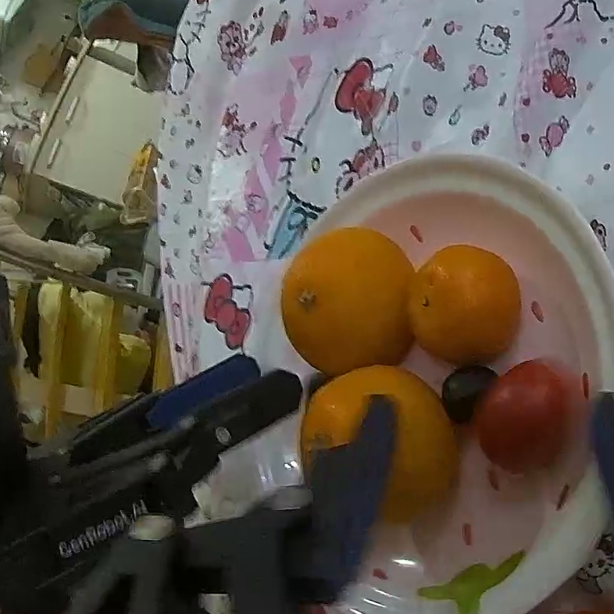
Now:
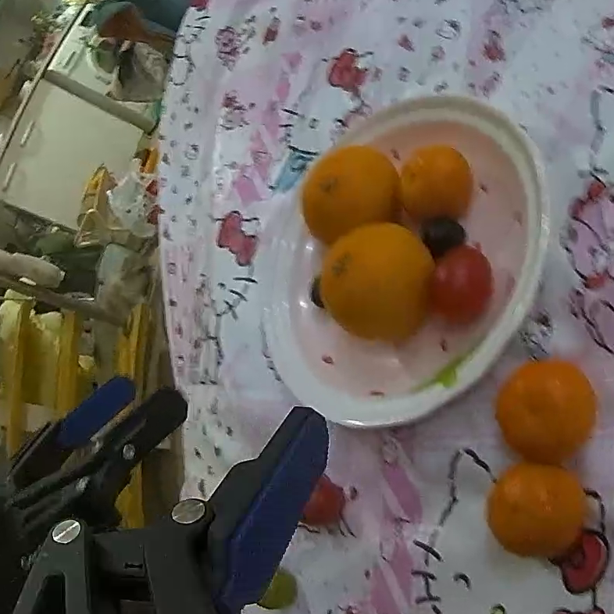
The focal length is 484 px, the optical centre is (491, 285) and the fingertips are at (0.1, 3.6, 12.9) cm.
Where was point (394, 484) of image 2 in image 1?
out of view
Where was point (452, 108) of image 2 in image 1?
[488, 179]
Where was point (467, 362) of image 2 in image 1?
[497, 587]
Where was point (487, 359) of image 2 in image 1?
[522, 598]
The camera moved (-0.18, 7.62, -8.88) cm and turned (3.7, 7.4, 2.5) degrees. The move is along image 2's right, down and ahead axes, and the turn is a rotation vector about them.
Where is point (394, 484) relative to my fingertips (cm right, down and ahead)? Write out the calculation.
Same point in image 1: out of view, so can't triangulate
Depth ≈ 23.7 cm
Right of the camera ≈ -5.2 cm
Down from the camera ≈ 10.6 cm
Offset = (right, down, depth) − fingertips = (-5.2, 10.6, 23.7) − (0.1, 3.6, 12.9) = (-5.3, 7.0, 10.8) cm
Between the fingers? no
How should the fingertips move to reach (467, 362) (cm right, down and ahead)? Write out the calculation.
Same point in image 1: (497, 587)
Lens distortion: too large to triangulate
Depth ≈ 21.8 cm
Right of the camera = (x − centre x) × depth ÷ focal length = (467 − 491) × 21.8 ÷ 484 = -1.1 cm
Down from the camera = (y − centre y) × depth ÷ focal length = (362 − 285) × 21.8 ÷ 484 = 3.5 cm
Offset = (right, down, depth) − fingertips = (-1.1, 3.5, 21.8) − (0.1, 3.6, 12.9) = (-1.2, -0.1, 8.9) cm
Between the fingers? no
